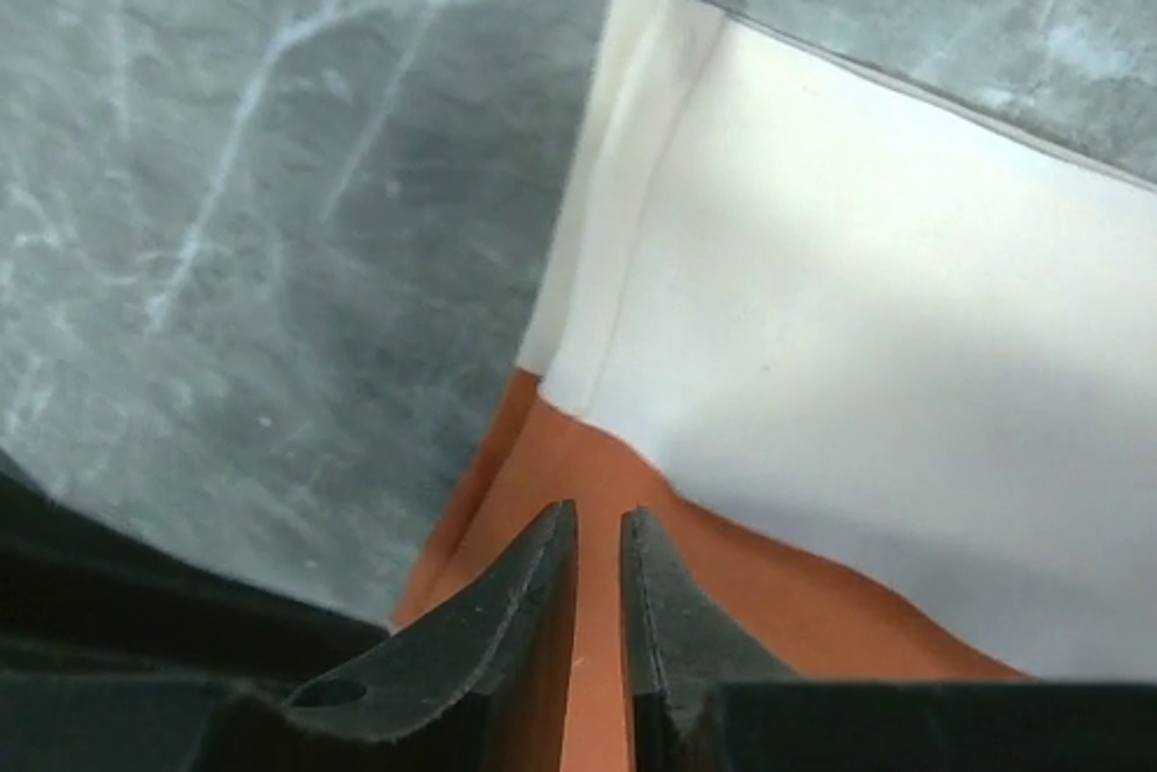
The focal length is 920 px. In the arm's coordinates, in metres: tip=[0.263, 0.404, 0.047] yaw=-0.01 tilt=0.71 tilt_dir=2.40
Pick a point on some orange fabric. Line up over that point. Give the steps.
Orange fabric: pixel (826, 619)
Spot straight below the gripper: (693, 448)
Error right in the image ≈ 0.029 m
Error up in the image ≈ -0.026 m
Image right, in the arm's axes = (cos(yaw), sin(yaw)) = (cos(-0.01), sin(-0.01)) = (1.000, -0.010)
Image up, in the arm's axes = (-sin(yaw), cos(yaw)) = (0.010, 1.000)
Move = error right · image right + error up · image up = 0.029 · (1.000, -0.010) + (-0.026) · (0.010, 1.000) = (0.029, -0.026) m
New position = tip + move = (0.263, 0.404) + (0.029, -0.026) = (0.292, 0.378) m
Distance to move = √(0.029² + (-0.026)²) = 0.039 m
Lined up before moving (within 0.02 m)? 0.039 ≥ 0.02, so no
